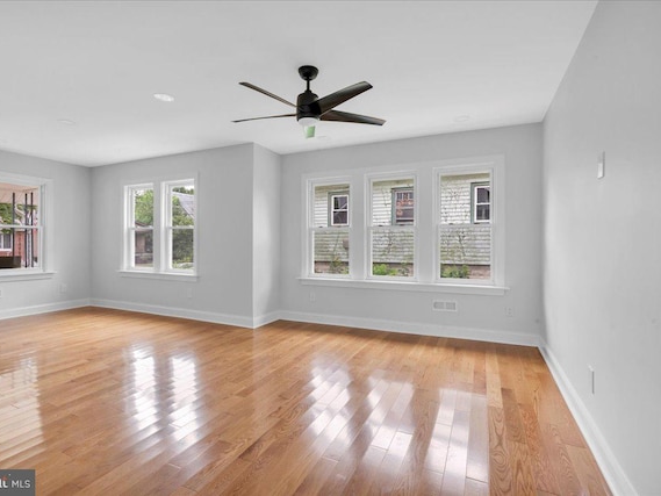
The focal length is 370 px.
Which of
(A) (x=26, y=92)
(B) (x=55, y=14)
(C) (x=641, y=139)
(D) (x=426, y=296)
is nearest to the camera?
(C) (x=641, y=139)

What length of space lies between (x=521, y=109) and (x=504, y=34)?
5.31 feet

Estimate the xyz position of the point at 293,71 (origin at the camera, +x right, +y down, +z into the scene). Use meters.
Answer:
(-0.30, -1.43, 2.97)

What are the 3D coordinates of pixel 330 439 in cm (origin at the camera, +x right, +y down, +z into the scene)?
(0, 117, 223)

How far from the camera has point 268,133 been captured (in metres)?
4.68

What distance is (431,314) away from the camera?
480 centimetres

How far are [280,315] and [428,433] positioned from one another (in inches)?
145

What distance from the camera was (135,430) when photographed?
7.60 feet

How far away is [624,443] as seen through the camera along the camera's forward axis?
175cm

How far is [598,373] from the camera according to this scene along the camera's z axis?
2149 millimetres

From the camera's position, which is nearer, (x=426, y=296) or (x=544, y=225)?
(x=544, y=225)

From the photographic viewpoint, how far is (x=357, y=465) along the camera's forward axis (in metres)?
1.98

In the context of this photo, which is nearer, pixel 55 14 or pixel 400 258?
pixel 55 14

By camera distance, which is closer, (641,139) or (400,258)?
(641,139)

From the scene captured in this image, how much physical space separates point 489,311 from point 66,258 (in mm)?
6960

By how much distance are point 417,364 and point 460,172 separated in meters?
2.53

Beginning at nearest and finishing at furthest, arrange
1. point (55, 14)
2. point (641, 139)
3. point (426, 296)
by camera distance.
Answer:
point (641, 139), point (55, 14), point (426, 296)

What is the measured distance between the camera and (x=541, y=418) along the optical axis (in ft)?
8.30

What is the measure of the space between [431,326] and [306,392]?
237 cm

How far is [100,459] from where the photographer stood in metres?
2.00

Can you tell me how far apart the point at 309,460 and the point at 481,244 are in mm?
3551

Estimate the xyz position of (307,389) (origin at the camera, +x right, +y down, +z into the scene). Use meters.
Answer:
(-0.19, 1.16, 3.01)

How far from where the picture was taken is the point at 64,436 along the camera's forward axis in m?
2.23
